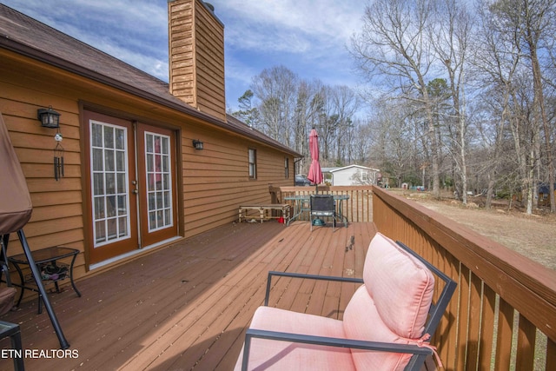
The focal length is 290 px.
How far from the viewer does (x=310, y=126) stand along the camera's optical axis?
109 feet

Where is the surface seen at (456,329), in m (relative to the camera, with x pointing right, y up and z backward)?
(0.89, -0.72, -1.42)

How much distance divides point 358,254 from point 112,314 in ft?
9.80

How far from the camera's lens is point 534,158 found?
39.9 ft

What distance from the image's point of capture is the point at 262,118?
3091 centimetres

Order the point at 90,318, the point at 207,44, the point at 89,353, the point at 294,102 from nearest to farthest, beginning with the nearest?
1. the point at 89,353
2. the point at 90,318
3. the point at 207,44
4. the point at 294,102

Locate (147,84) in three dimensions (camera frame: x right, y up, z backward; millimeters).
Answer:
(-2327, 1794, -5078)

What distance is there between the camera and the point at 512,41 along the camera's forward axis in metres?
12.2

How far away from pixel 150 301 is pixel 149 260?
140cm

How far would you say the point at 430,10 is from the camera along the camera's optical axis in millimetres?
16844

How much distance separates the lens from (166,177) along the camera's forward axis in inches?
188

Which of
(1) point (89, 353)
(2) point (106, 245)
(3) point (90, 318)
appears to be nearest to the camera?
(1) point (89, 353)

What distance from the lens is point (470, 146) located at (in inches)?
619

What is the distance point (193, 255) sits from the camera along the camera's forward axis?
4113mm

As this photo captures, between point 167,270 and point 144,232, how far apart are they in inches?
41.5

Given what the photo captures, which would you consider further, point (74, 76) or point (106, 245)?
point (106, 245)

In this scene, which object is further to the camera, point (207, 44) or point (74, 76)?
point (207, 44)

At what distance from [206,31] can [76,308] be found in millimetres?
5771

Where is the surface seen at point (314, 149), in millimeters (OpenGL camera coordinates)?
(775, 748, -5992)

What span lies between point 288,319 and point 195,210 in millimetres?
4197

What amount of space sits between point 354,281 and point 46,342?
2.15 m

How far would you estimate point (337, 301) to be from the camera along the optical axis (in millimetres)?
2525

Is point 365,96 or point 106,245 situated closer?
point 106,245
